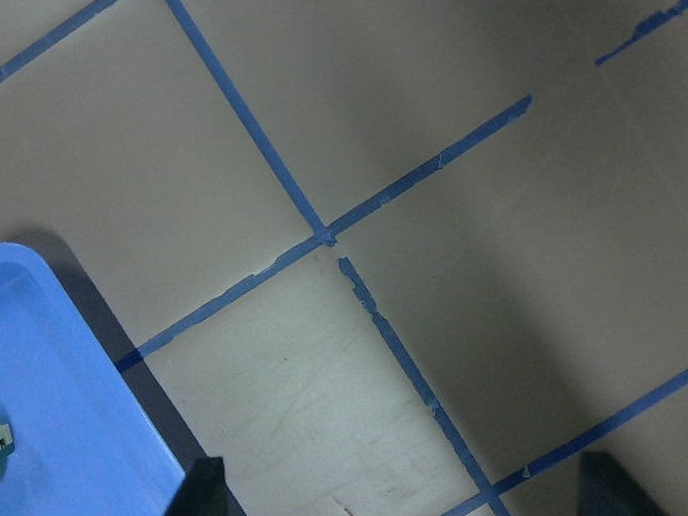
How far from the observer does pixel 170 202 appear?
445mm

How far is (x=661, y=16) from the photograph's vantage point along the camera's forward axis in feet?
1.356

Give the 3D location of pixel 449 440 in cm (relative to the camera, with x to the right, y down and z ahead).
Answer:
(8.1, 14.1, 44.4)

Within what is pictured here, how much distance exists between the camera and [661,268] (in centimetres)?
42.6

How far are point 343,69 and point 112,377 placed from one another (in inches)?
11.15

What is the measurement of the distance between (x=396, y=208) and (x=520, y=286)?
10.9 centimetres

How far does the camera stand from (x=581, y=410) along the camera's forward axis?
1.431 ft

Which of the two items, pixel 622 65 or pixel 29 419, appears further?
pixel 29 419

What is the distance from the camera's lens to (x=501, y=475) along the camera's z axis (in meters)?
0.444

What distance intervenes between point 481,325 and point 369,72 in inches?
8.16

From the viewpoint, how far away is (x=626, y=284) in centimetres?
42.8

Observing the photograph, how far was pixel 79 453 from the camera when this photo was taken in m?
0.462

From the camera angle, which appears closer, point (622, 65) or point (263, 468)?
point (622, 65)

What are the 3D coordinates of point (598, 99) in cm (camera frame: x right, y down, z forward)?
(18.6, -11.6, 42.0)

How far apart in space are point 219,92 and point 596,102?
278 mm

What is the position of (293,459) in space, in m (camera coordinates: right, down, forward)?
(-0.039, 0.158, 0.453)

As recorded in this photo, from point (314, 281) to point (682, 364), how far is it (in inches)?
11.17

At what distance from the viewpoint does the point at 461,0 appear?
42.1 cm

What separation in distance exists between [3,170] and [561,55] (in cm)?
43.1

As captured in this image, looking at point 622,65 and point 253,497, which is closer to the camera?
point 622,65

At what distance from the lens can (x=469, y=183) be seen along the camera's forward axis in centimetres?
43.0
